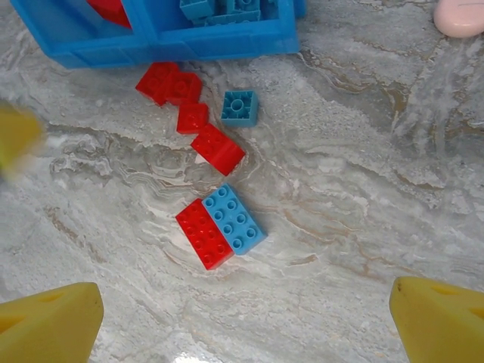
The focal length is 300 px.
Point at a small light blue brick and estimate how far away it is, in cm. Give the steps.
Location: (228, 211)
Opposite edges: (213, 193), (253, 247)
Apparent size = √((253 − 213)² + (247 − 193)²) = 67 px
True size ≈ 6.5 cm
Depth = focal length × true size ÷ apparent size = 300 × 6.5 ÷ 67 = 29.1 cm
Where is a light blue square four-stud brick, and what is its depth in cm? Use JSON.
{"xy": [202, 10], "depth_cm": 31.2}
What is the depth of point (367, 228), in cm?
25.8
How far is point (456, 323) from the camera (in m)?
0.066
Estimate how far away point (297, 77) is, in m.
0.309
